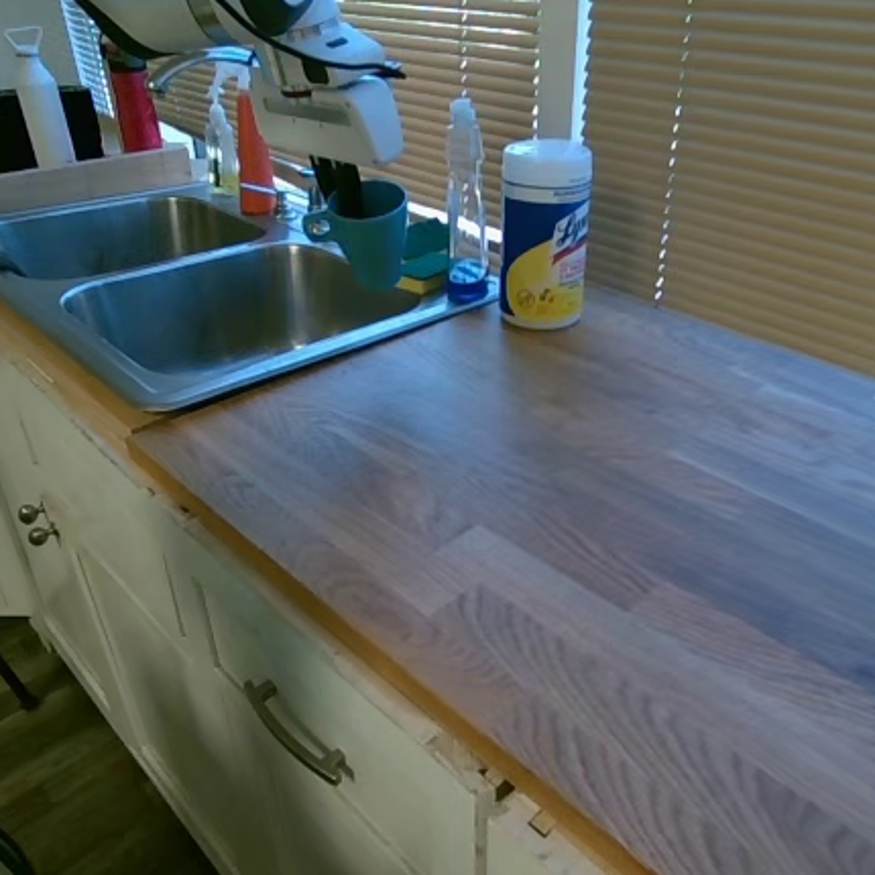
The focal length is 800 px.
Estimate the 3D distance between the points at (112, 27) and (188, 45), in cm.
5.8
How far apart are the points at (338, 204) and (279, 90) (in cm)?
12.2
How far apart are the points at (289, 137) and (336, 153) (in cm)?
7.6
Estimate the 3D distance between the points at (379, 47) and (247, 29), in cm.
13.3
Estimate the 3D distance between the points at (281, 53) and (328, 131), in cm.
8.0
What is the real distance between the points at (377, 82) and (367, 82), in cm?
1.0
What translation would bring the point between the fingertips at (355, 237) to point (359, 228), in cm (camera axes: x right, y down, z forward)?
0.6, -0.6, -1.3
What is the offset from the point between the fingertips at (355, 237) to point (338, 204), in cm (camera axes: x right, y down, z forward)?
-1.2, -2.6, -3.3
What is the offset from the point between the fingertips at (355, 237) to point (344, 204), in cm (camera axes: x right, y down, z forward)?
-0.4, -2.4, -4.1
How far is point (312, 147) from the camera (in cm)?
81.5
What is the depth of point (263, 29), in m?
0.64
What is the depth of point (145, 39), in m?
0.66
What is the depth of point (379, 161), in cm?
75.6
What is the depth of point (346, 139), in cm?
76.7
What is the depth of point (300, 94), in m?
0.76
